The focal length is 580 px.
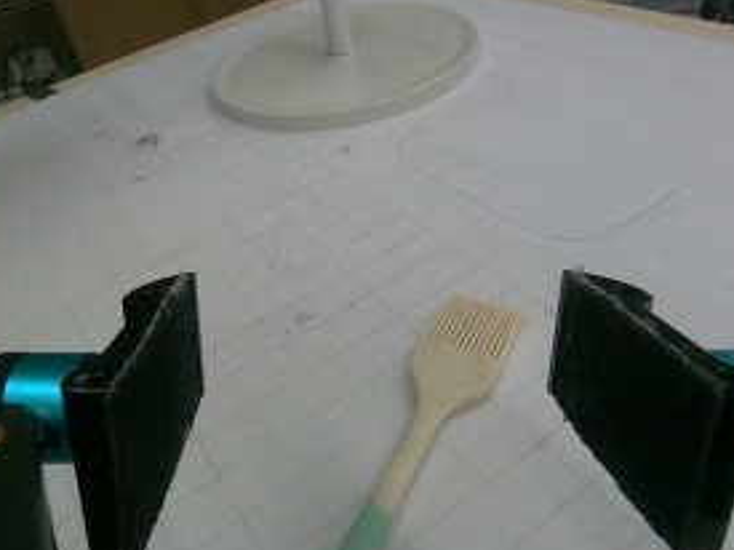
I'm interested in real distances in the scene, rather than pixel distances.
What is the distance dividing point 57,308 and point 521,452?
23.0 centimetres

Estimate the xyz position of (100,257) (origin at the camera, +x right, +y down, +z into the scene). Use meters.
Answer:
(-0.148, -0.010, 0.311)

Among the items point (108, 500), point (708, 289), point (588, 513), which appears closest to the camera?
point (108, 500)

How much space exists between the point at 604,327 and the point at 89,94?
0.531 m

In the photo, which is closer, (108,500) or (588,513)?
(108,500)

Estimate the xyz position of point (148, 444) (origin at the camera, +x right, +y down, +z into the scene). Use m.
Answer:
(-0.030, 0.023, 0.077)

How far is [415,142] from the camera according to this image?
1.168 feet

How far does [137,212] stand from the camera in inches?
13.45

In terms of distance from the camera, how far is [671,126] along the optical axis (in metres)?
0.329

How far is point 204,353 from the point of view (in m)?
0.246

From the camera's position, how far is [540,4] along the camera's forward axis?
498 mm

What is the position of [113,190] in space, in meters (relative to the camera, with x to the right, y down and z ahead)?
(-0.165, -0.055, 0.365)

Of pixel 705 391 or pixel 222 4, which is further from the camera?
pixel 222 4

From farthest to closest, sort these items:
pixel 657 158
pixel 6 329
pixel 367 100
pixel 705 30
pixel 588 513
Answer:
1. pixel 705 30
2. pixel 367 100
3. pixel 657 158
4. pixel 6 329
5. pixel 588 513

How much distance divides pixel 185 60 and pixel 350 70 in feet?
0.653

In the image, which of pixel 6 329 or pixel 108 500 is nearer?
pixel 108 500

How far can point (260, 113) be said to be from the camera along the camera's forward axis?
1.294 ft

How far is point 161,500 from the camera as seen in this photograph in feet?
0.265

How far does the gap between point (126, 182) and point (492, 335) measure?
0.266 m

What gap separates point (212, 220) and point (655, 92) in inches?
10.68

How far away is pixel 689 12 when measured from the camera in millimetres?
1974

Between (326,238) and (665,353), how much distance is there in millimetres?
227

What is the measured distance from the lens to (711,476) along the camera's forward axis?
0.071 metres
